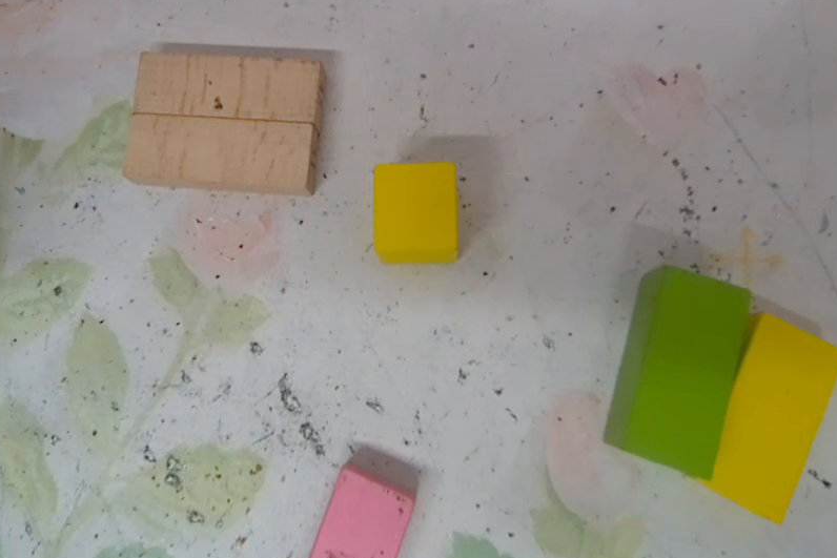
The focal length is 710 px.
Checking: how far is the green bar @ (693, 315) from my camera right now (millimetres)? roughly 235 millimetres
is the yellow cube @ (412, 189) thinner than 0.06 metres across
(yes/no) yes
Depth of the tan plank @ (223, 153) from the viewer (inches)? roughly 10.9 inches
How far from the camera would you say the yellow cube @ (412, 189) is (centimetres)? roughly 25.1 centimetres
